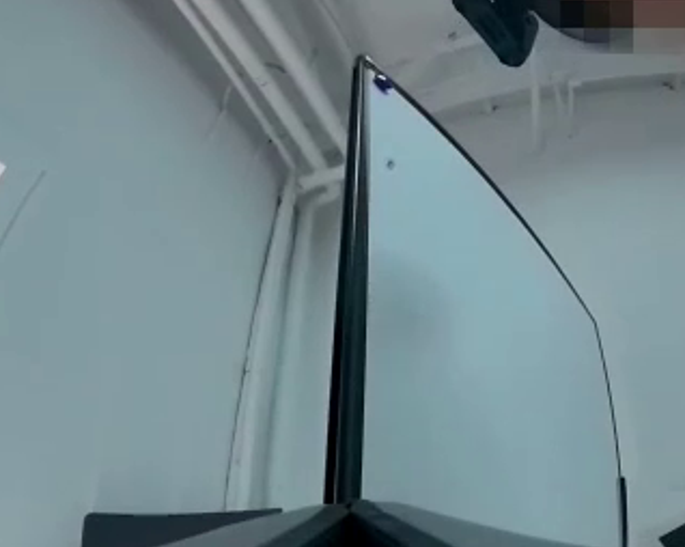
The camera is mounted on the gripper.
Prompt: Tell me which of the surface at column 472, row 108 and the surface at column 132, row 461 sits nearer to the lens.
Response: the surface at column 132, row 461

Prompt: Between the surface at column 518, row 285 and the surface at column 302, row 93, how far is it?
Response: about 68.1 in

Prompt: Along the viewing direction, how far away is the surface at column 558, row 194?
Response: about 67.3 in

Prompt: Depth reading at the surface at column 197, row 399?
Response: about 43.8 in

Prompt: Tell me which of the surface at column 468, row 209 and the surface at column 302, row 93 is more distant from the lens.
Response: the surface at column 302, row 93

